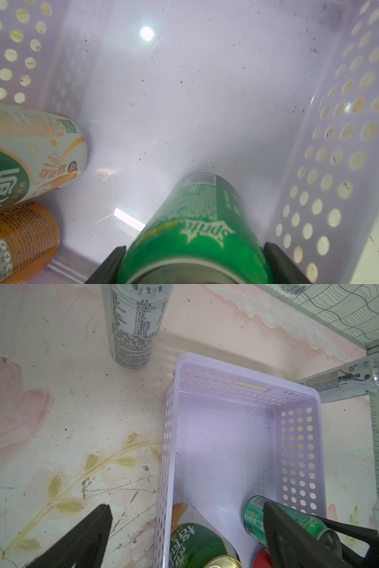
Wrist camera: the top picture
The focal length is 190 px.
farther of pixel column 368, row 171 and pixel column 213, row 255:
Pixel column 368, row 171.
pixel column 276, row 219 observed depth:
15.5 centimeters.
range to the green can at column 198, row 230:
7.0 centimeters.
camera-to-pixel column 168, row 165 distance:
17.7 centimeters.
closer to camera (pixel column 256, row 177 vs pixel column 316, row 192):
Pixel column 316, row 192.
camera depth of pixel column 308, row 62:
16.1 centimeters.
